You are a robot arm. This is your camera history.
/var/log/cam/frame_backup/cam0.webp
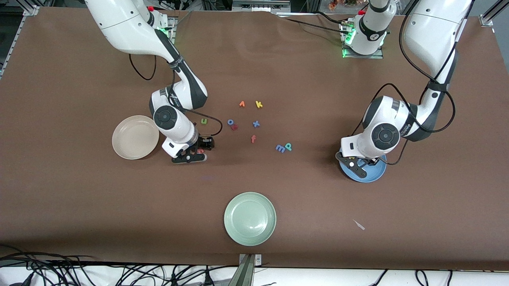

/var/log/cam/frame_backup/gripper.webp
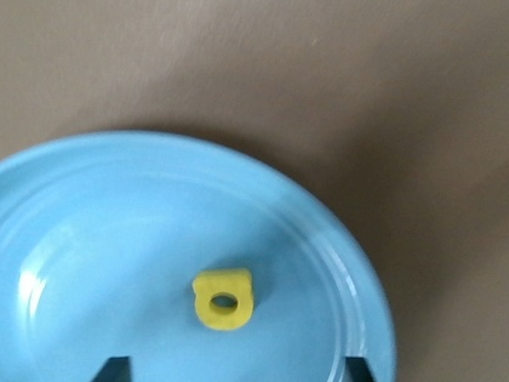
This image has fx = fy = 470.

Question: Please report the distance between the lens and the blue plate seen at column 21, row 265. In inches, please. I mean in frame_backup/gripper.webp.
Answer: 7.7 inches.

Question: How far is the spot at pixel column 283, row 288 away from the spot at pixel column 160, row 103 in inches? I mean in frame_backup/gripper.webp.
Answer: 3.5 inches.

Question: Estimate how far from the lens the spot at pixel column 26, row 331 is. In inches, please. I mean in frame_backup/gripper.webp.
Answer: 8.0 inches.

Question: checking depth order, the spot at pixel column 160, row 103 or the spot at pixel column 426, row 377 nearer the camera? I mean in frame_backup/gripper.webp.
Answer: The spot at pixel column 160, row 103.

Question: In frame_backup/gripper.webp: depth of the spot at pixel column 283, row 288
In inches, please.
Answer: 7.6 inches.

